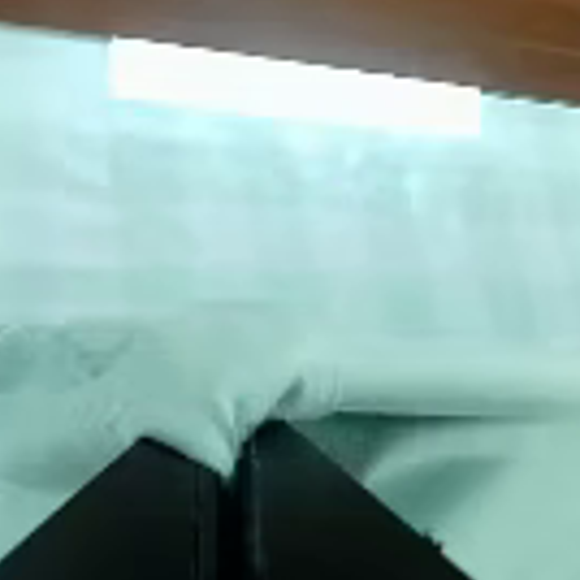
Input: does the surface at (x=222, y=296) sit further than 10 inches away from the lens
Return a boolean.
Output: true
Input: Give the depth of the surface at (x=253, y=175) relative to the camera.
Output: around 23.1 inches
Input: What's the depth of the surface at (x=560, y=318) in this frame?
Output: around 25.9 inches
